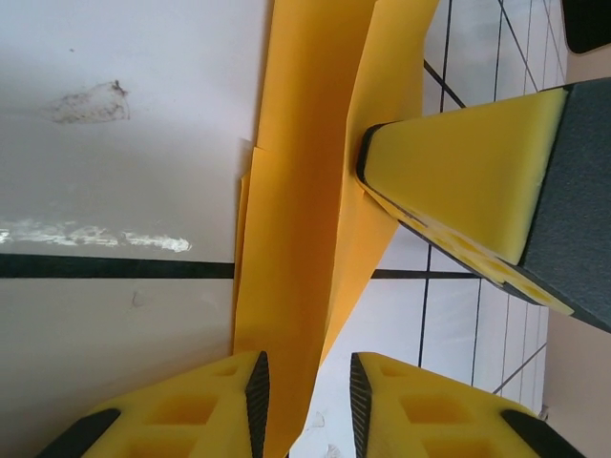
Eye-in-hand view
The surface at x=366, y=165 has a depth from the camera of ten centimetres.
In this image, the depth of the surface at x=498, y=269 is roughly ten centimetres.
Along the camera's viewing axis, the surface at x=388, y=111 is thirteen centimetres out.
